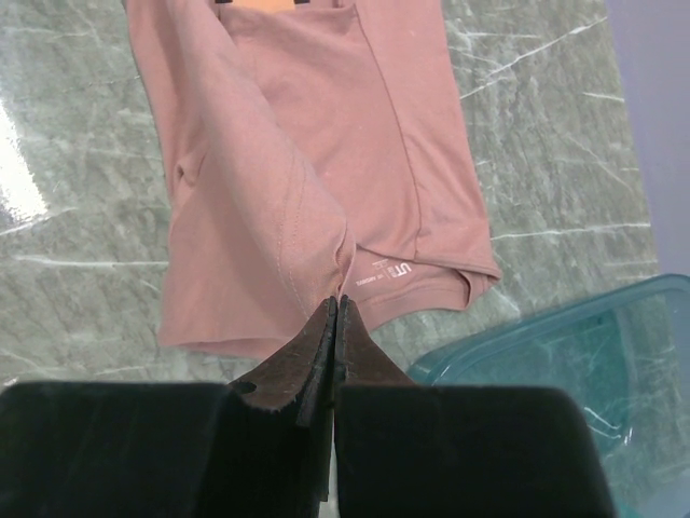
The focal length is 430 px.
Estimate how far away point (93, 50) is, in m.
0.29
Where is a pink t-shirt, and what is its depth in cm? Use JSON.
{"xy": [286, 188], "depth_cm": 18.7}
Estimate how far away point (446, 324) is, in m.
0.40
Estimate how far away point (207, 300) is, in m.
0.28
